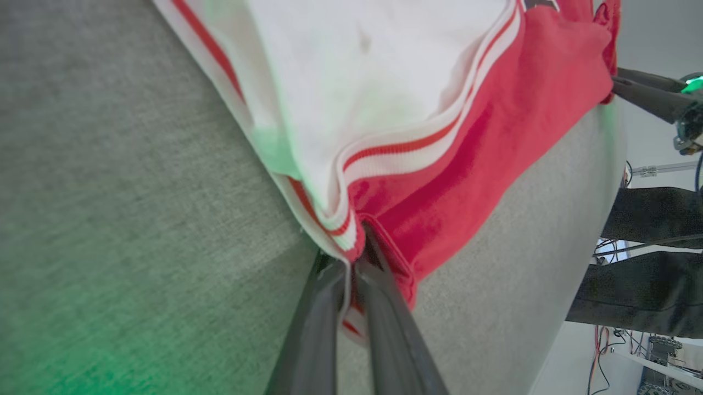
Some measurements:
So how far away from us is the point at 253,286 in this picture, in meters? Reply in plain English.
The point at 253,286 is at a depth of 0.083 m.
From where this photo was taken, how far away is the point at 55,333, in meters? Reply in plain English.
From the lens, the point at 55,333 is about 0.062 m away.
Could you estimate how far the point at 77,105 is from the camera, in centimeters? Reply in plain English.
The z-distance from the camera to the point at 77,105 is 6.6 cm.
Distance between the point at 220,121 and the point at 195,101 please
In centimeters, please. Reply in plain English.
The real-world distance between the point at 220,121 and the point at 195,101 is approximately 0.8 cm.
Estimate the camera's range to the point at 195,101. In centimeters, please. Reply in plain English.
In this image, the depth of the point at 195,101 is roughly 7.8 cm.
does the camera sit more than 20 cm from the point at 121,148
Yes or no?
No.
